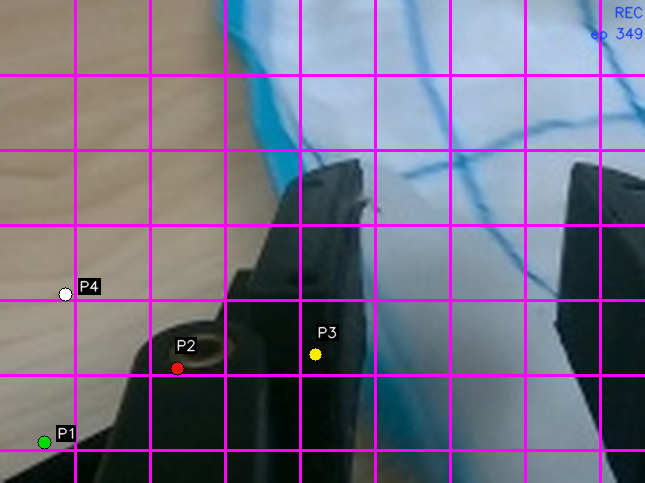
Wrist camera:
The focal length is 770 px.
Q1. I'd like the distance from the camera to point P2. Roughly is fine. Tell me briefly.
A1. I'd estimate 71 mm.

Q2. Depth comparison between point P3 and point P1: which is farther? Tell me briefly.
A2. Point P1, by depth.

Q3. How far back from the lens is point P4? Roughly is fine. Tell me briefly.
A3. Approximately 159 mm.

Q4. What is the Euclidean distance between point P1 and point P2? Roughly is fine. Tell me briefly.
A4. My estimate is 87 mm.

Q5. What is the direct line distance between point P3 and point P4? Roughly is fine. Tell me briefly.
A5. Around 96 mm, point to point.

